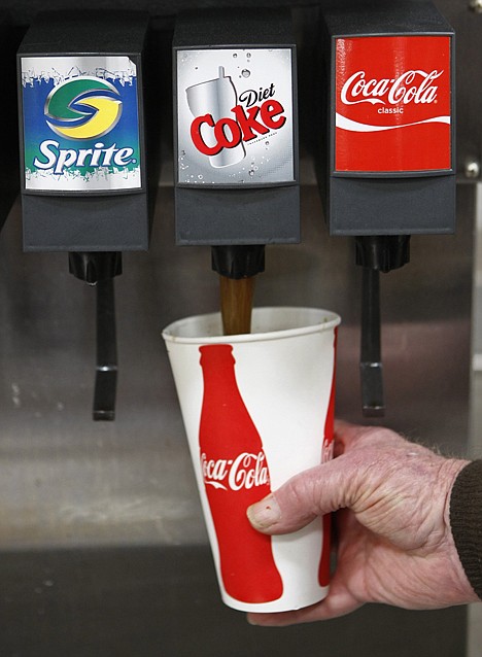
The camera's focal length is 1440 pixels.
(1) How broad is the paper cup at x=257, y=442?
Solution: Approx. 8.6 cm.
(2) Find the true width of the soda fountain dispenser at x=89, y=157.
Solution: Approx. 7.0 cm.
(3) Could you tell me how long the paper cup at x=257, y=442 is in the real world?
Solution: Approx. 18.1 cm.
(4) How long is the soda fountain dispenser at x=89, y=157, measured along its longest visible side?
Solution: Approx. 21.7 cm.
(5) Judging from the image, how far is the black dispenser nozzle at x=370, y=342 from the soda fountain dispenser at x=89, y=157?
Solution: Approx. 23.6 cm.
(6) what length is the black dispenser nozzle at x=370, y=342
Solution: Approx. 11.4 cm.
